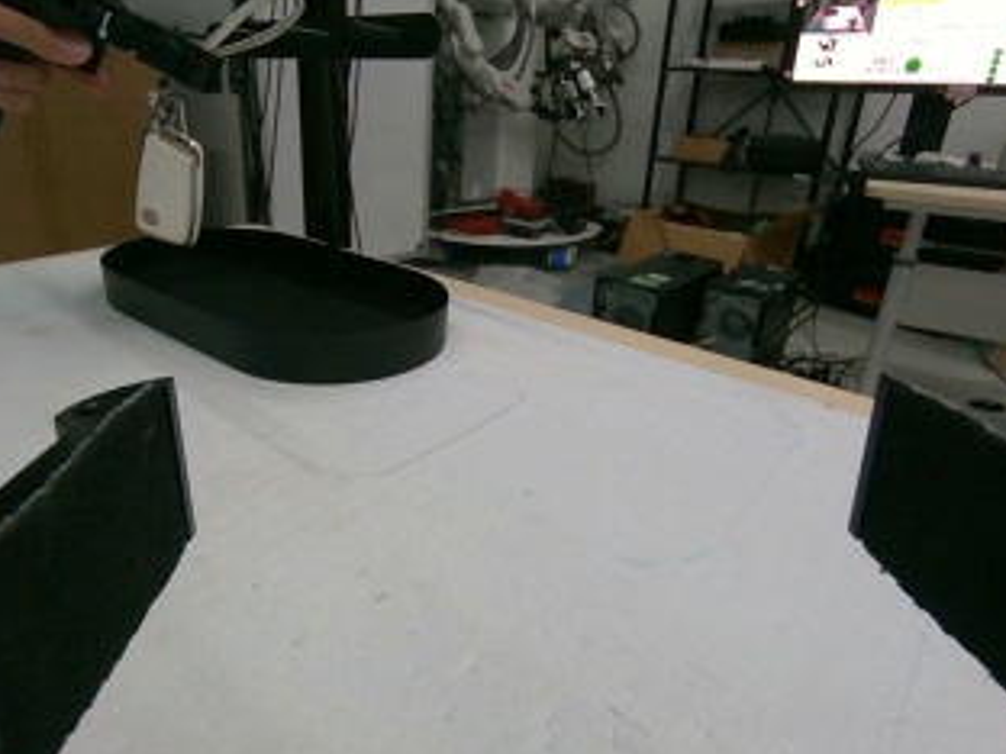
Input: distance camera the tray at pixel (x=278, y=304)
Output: around 20.7 in
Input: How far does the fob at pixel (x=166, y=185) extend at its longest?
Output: around 3.3 in
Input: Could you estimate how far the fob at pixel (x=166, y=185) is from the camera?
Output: around 16.5 in
